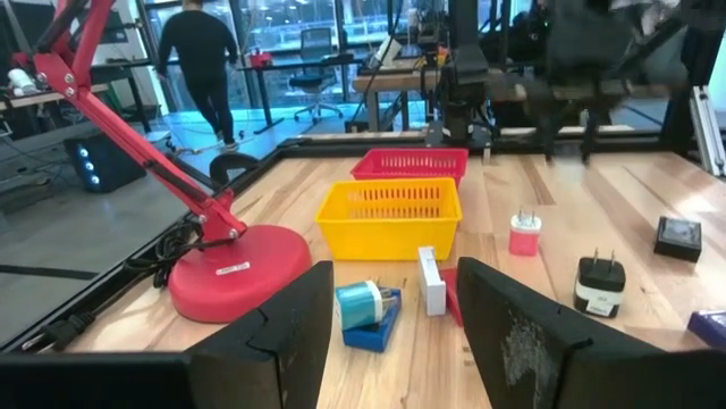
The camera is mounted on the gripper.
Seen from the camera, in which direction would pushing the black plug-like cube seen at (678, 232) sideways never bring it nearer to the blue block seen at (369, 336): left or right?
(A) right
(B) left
(A) right
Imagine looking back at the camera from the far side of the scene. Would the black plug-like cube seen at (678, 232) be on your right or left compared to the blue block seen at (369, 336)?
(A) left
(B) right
(A) left
